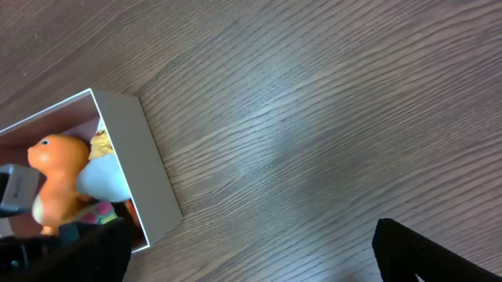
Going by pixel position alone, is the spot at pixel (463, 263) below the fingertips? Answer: Yes.
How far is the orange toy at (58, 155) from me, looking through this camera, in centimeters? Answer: Approximately 33.5 cm.
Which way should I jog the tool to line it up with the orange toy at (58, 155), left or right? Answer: Left.
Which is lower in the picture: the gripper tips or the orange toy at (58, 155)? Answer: The gripper tips.
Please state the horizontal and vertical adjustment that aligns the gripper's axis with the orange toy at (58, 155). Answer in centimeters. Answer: Left 25.4 cm, down 8.7 cm.
